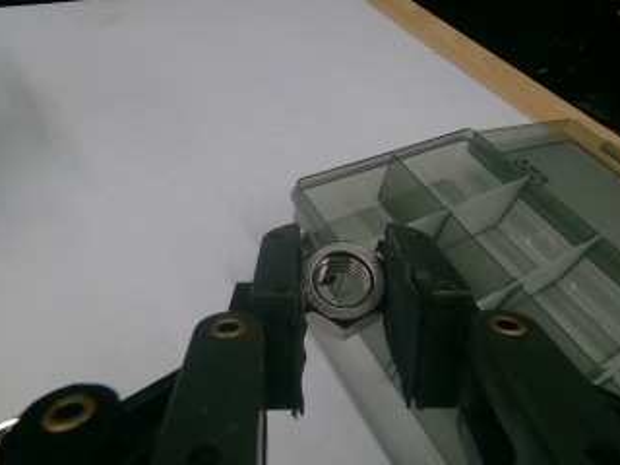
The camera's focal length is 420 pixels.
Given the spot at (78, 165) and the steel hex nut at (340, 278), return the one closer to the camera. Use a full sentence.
Checking the spot at (78, 165) against the steel hex nut at (340, 278), the one with less depth is the steel hex nut at (340, 278).
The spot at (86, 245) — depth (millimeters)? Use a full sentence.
The spot at (86, 245) is at a depth of 226 mm.
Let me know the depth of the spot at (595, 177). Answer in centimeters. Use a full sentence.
The range from the camera to the spot at (595, 177) is 30.9 cm.
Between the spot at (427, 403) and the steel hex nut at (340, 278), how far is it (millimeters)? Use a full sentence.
The distance separating the steel hex nut at (340, 278) and the spot at (427, 403) is roughly 33 mm.
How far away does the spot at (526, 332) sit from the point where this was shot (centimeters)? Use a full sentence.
The camera is separated from the spot at (526, 332) by 6.7 cm.
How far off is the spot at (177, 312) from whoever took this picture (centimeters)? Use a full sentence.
The spot at (177, 312) appears at a camera distance of 20.8 cm.
